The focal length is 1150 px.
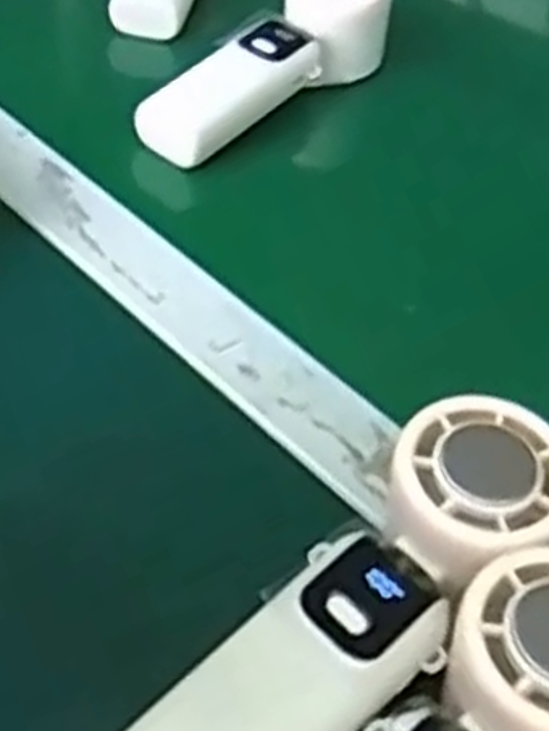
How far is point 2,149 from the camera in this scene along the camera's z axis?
0.55 metres

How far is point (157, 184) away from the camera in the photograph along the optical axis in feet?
1.88

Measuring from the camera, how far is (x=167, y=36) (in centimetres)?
63.1

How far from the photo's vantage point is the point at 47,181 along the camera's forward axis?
530 mm

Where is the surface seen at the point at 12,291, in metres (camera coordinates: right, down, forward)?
(-0.112, -0.031, 0.482)

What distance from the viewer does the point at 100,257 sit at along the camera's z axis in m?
0.50

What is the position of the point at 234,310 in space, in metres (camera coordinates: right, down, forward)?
(-0.017, -0.023, 0.481)

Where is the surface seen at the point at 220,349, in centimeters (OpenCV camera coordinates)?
(-2.2, -0.7, 47.1)

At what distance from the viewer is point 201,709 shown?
13.58 inches

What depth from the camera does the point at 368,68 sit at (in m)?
0.62

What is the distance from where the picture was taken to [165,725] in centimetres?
34.2

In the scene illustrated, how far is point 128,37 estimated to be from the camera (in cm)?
64.4
